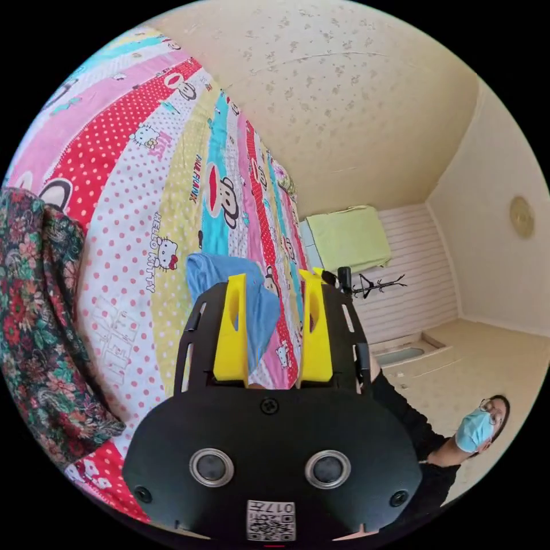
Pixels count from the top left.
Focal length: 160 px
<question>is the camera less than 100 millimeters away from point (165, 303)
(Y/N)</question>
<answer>N.</answer>
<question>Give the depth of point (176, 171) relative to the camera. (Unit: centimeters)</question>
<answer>About 24.5 centimeters.</answer>
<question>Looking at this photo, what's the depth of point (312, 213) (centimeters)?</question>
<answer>About 215.0 centimeters.</answer>
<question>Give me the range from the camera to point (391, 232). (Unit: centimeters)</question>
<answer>About 214.6 centimeters.</answer>
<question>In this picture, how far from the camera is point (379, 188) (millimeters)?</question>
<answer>About 1640 millimeters.</answer>
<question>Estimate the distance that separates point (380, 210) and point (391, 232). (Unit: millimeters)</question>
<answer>About 413 millimeters.</answer>
